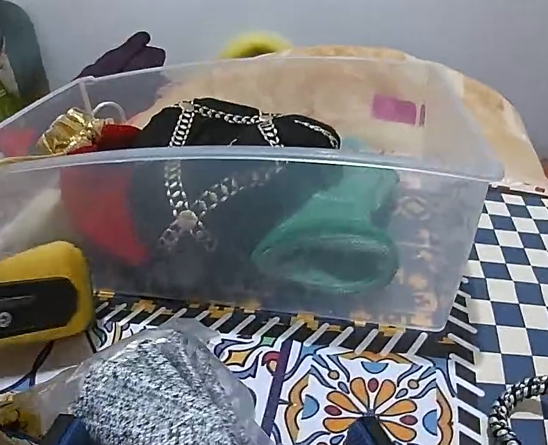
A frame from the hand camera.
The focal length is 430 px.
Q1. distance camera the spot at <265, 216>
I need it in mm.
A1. 148 mm

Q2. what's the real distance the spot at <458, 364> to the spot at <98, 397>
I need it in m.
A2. 0.129 m

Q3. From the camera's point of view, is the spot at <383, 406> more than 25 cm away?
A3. no

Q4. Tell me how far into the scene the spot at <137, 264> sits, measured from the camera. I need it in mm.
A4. 177 mm

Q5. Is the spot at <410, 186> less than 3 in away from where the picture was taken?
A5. no

